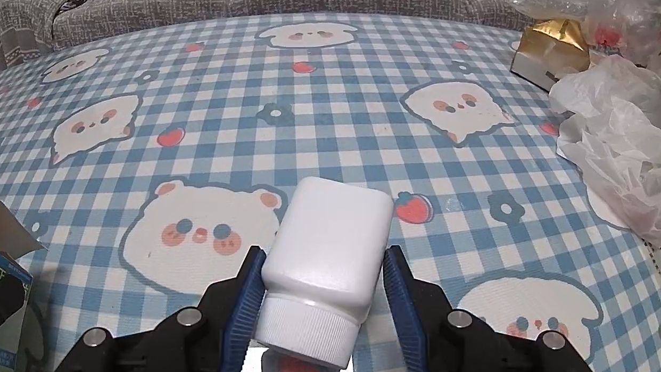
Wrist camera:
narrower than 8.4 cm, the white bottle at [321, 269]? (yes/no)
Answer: Yes.
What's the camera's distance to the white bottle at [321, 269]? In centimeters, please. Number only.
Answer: 10.7
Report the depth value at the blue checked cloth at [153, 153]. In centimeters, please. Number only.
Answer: 22.5
